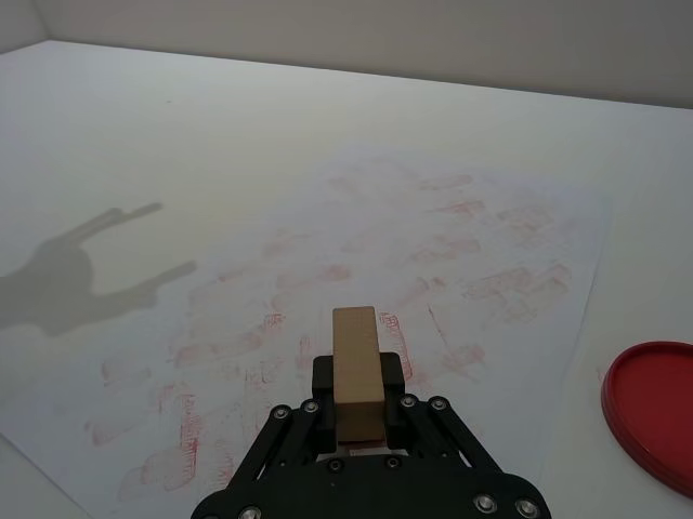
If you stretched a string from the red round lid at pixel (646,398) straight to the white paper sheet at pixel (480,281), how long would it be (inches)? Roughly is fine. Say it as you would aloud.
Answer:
four inches
